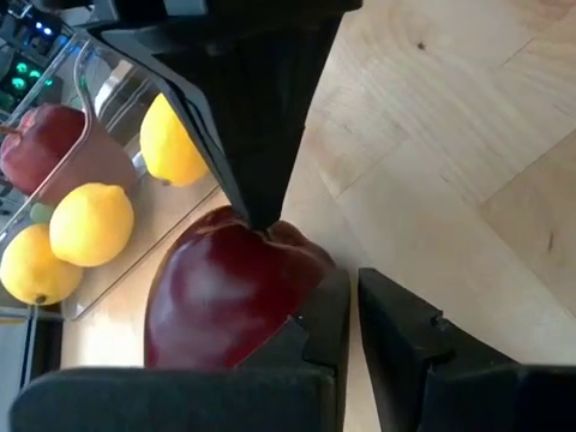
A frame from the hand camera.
Question: In gripper-forward terms, how far away is the dark red apple near (239, 275) from the tips? Use a full sentence.
Answer: In the pointing direction, the distance still to close between the jaws and the dark red apple near (239, 275) is 20 mm.

Question: State the lateral offset of the dark red apple near (239, 275) with respect to the gripper tips. Use a full sentence.
Answer: The lateral offset of the dark red apple near (239, 275) from the gripper fingertips is 38 mm left.

